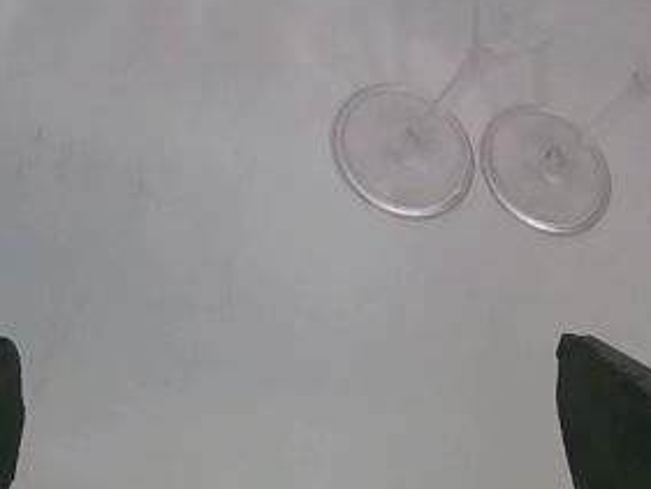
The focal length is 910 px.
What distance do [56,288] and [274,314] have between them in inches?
3.47

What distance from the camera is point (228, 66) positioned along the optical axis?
16.31 inches

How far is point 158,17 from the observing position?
16.29 inches

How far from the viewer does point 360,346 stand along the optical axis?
380mm

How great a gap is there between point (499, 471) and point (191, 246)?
159 millimetres

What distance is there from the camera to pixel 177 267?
14.55 inches

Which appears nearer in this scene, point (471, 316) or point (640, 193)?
point (471, 316)

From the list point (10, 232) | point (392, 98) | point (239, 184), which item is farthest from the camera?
point (392, 98)

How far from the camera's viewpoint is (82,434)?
0.33 m

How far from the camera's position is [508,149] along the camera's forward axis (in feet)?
1.45

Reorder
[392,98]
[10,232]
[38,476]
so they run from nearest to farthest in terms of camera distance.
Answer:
[38,476] → [10,232] → [392,98]

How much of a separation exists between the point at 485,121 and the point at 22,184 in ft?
0.72

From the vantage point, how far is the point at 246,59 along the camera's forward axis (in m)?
0.42

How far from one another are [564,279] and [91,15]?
0.815 feet

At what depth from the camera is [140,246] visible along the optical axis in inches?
14.50

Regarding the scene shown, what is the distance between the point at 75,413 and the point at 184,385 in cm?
4.3

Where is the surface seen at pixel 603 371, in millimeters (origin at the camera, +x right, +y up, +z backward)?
(40, -18, -129)

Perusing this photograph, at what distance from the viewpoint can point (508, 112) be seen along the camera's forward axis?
17.72 inches

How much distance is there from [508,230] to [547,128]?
6.4cm

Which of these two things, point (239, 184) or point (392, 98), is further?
point (392, 98)

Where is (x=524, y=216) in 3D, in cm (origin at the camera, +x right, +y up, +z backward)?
(9.4, 1.3, -43.0)

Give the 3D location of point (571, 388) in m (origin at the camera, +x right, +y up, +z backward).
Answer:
(0.039, -0.023, -0.143)

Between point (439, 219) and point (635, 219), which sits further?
point (635, 219)
